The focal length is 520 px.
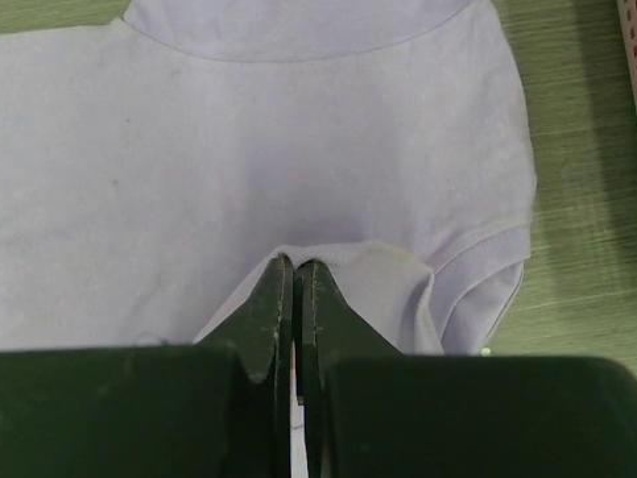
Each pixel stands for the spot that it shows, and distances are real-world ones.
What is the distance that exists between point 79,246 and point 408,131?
19.9cm

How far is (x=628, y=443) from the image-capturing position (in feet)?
0.104

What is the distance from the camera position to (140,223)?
29.2 centimetres

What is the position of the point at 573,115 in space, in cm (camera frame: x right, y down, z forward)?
(14.9, -7.3, 29.8)

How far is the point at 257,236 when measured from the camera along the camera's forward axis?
29.3 centimetres

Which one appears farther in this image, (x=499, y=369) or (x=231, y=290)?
(x=231, y=290)

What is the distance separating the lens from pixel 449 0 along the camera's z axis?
29.6cm

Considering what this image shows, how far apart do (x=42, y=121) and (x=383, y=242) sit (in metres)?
0.208

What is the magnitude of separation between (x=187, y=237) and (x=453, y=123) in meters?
0.165

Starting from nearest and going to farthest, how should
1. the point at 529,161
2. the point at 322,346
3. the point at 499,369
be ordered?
1. the point at 499,369
2. the point at 322,346
3. the point at 529,161

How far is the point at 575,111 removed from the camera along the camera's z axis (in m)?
0.298

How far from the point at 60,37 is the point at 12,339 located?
0.577ft

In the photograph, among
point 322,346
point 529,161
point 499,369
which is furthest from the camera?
point 529,161

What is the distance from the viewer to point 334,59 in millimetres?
294

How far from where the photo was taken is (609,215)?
29.8 centimetres

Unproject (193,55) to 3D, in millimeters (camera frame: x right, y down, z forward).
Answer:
(-73, -107, 293)

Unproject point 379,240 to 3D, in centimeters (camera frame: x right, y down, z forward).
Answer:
(3.4, 0.0, 29.3)

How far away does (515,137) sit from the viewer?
28.9 cm

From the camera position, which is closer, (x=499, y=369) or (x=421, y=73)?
(x=499, y=369)

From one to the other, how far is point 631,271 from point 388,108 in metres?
0.168

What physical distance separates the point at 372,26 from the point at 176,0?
0.382 ft

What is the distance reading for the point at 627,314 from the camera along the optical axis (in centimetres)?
29.7

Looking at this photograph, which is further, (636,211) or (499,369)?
(636,211)
